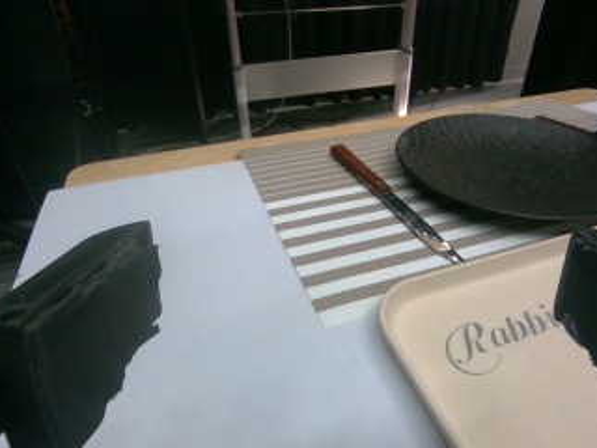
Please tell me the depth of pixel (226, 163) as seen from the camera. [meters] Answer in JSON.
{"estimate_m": 0.430}

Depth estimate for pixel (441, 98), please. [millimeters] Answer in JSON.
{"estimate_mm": 2418}

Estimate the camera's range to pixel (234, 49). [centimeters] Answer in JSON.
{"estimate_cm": 156.4}

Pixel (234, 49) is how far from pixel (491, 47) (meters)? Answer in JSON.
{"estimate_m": 1.742}

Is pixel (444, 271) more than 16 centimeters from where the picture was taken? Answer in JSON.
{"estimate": true}

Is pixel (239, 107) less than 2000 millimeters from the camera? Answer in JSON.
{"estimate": true}

